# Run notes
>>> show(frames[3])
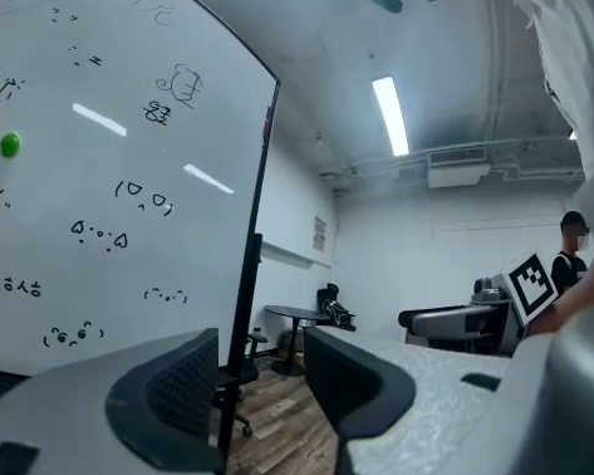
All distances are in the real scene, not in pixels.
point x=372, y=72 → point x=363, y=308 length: 11.7 feet
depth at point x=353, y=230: 12.8 feet
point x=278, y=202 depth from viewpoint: 8.1 feet
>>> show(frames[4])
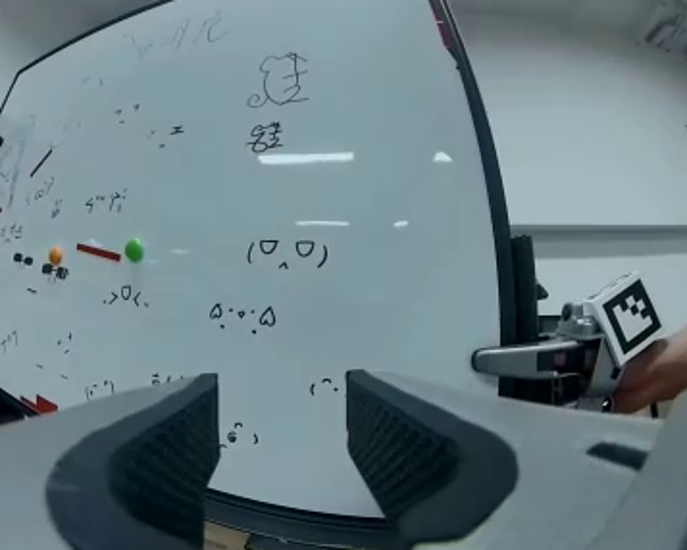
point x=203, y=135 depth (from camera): 1.2 feet
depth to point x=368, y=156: 1.1 feet
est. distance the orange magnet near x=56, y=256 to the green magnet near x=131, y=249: 0.6 feet
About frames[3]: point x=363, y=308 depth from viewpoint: 10.9 feet
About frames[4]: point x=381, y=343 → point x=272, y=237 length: 0.6 feet
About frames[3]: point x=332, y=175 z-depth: 11.6 feet
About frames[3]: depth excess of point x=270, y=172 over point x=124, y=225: 7.1 feet
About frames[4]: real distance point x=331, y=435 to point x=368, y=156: 1.1 feet
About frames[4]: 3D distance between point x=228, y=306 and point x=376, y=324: 0.6 feet
